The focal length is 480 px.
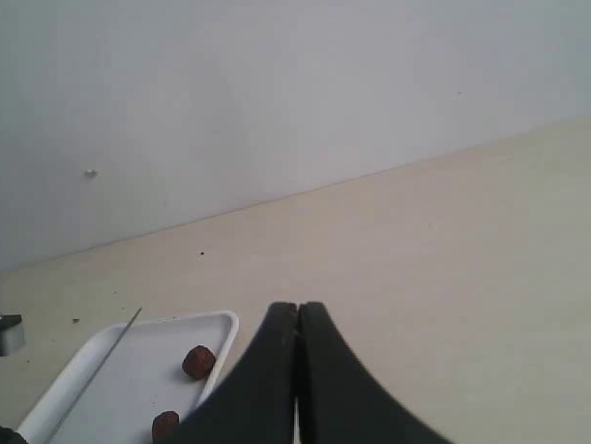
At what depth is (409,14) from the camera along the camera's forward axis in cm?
57.3

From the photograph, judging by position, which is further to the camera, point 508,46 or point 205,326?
point 508,46

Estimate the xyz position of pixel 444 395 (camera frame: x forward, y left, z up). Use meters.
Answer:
(0.340, -0.104, -0.121)

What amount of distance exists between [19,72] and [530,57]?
673 mm

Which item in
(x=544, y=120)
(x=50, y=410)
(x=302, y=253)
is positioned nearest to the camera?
(x=50, y=410)

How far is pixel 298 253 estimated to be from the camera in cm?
56.7

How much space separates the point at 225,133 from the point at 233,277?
221 millimetres

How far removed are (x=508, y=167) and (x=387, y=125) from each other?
6.43 inches

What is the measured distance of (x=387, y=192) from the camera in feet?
2.06

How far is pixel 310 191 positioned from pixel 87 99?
34.1 cm

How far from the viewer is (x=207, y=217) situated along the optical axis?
2.472 ft

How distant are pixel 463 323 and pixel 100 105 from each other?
1.827ft

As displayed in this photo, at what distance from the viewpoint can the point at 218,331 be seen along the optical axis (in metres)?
0.48

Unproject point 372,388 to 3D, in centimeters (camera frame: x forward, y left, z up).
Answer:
(8.0, -1.3, -2.7)

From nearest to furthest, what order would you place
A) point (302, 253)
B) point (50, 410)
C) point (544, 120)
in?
point (50, 410), point (302, 253), point (544, 120)

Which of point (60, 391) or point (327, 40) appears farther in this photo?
point (327, 40)

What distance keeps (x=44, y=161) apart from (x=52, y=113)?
0.271 ft

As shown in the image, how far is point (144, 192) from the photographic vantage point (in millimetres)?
742

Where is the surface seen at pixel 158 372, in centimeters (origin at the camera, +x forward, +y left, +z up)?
(45.8, 12.9, -14.2)

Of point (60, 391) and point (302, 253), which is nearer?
point (60, 391)

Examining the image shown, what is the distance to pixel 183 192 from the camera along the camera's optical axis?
73.6cm

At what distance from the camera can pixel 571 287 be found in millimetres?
386

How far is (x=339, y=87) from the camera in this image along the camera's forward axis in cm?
62.7
